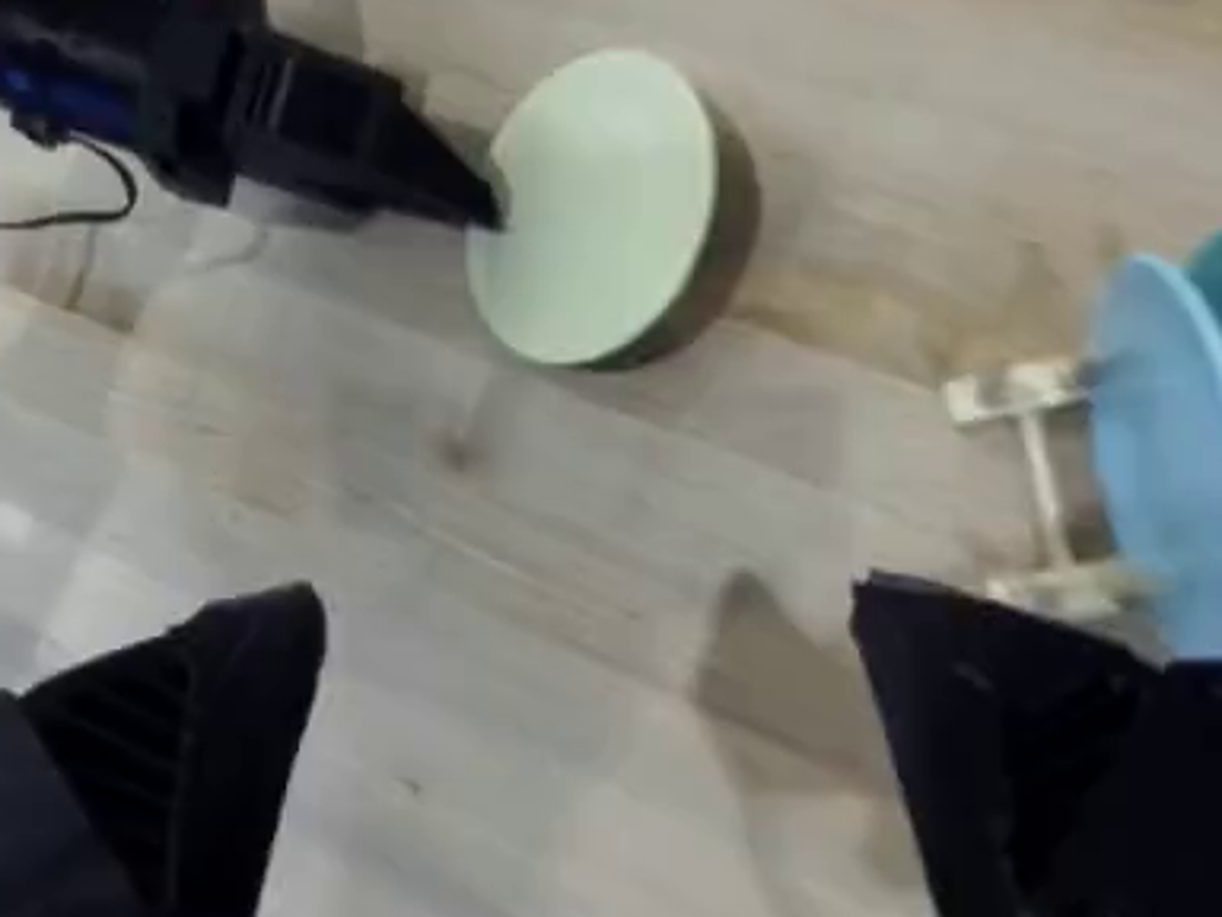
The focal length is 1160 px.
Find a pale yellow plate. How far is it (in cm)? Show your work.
Position in the image: (606, 141)
Edge pixels: (555, 364), (636, 52)
Size in pixels = sqrt((636 - 555)^2 + (364 - 52)^2) = 322 px
Physical size ≈ 11.5 cm
Distance = focal length * physical size / size in pixels = 1160 * 11.5 / 322 = 41.4 cm
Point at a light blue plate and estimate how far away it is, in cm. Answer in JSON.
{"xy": [1179, 450], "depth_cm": 30.8}
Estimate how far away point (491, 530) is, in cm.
45.1
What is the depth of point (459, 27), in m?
0.467
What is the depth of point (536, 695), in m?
0.442
